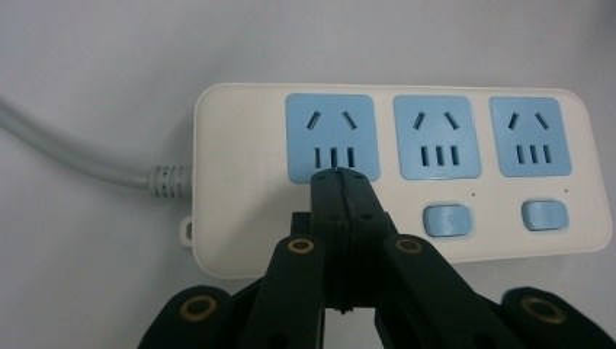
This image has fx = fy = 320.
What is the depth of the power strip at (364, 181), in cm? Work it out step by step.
Physical size ≈ 16.4 cm
Opposite edges: (193, 181), (602, 181)
Apparent size = 602 - 193 = 409 px
Depth = focal length * physical size / apparent size = 320 * 16.4 / 409 = 12.8 cm
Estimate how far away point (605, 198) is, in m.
0.130
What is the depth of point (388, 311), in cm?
7.0
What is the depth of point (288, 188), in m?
0.114
